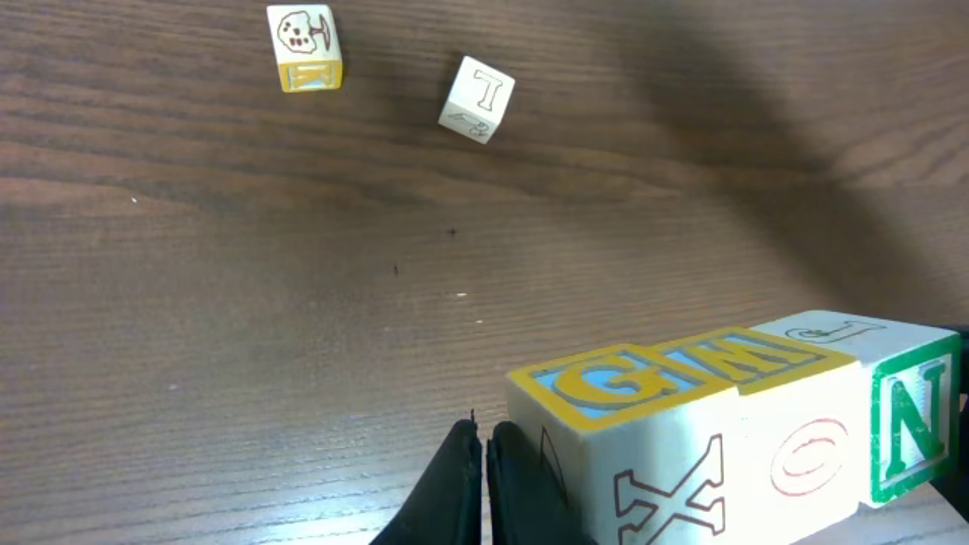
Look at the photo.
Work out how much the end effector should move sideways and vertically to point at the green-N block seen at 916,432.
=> right by 3.4 inches, then up by 0.1 inches
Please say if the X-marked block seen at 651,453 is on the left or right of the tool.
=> right
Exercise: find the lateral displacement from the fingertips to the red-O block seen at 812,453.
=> right by 2.3 inches
